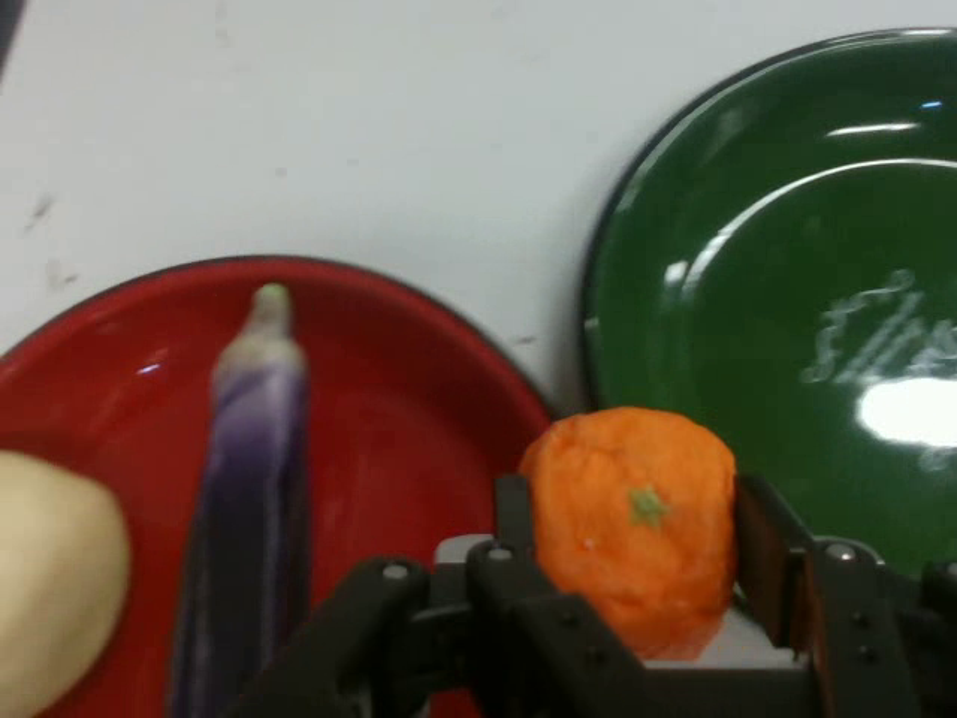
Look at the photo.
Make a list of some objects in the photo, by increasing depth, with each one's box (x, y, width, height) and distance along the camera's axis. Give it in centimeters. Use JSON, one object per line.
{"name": "pale yellow potato", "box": [0, 452, 130, 266], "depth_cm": 26.1}
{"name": "purple eggplant", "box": [166, 284, 145, 434], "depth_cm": 26.1}
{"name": "red plate", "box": [0, 257, 549, 461], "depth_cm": 30.7}
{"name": "green plate", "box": [583, 30, 374, 543], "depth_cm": 31.4}

